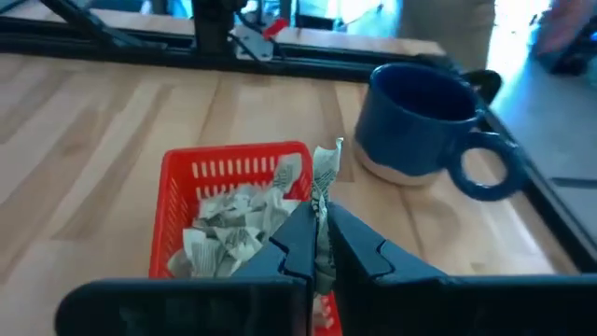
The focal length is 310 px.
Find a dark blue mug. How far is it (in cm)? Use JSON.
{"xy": [396, 157], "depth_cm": 28.5}
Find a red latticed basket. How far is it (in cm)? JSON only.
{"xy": [203, 171], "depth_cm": 24.8}
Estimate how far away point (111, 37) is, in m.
0.402
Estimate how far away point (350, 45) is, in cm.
51.6
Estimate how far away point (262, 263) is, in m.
0.063
